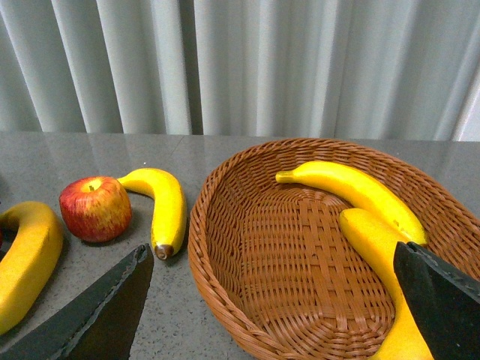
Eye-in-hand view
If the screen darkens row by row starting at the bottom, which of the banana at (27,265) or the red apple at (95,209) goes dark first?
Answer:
the banana
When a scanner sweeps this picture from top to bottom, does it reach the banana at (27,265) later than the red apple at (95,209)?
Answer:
yes
